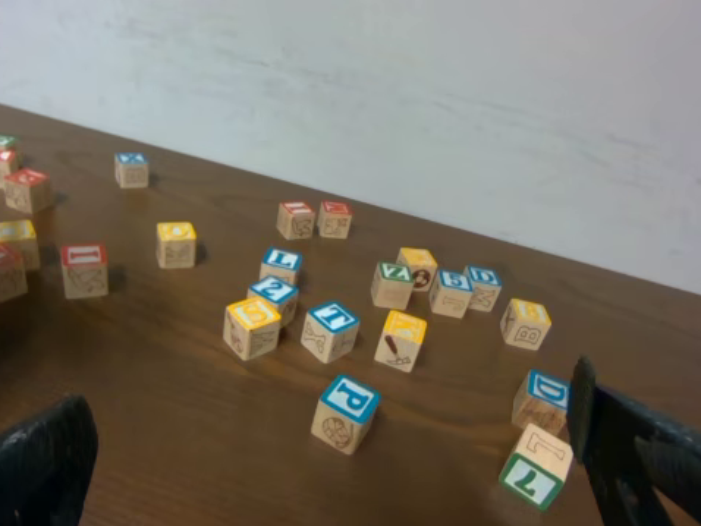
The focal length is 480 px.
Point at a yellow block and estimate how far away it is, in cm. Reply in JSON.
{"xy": [408, 327], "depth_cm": 36.2}
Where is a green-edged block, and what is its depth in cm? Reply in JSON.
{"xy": [525, 478], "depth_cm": 28.4}
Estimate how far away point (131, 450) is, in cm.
26.8
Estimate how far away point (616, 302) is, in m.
0.528
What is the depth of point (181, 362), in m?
0.331
